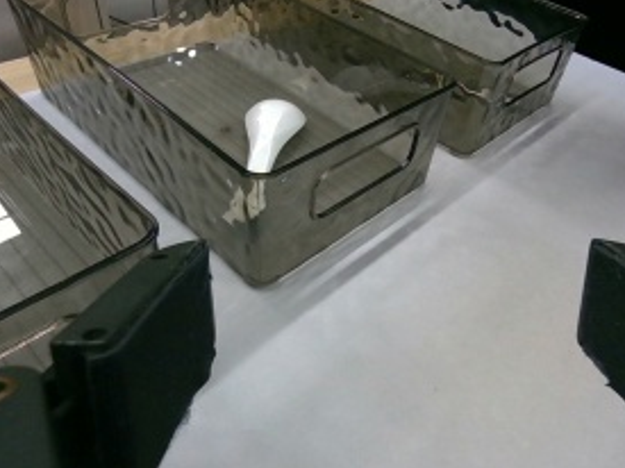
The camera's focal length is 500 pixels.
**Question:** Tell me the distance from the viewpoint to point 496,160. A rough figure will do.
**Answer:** 0.36 m

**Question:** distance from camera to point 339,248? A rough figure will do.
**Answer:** 0.29 m

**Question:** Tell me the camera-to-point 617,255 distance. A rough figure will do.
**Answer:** 0.08 m

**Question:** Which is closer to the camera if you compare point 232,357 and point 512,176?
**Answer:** point 232,357

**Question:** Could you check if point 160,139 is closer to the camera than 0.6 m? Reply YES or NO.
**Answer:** YES

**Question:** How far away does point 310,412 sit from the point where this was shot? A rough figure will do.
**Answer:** 0.22 m

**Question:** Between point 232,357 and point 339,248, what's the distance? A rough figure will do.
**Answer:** 0.09 m

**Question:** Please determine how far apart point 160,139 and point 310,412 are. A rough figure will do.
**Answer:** 0.15 m

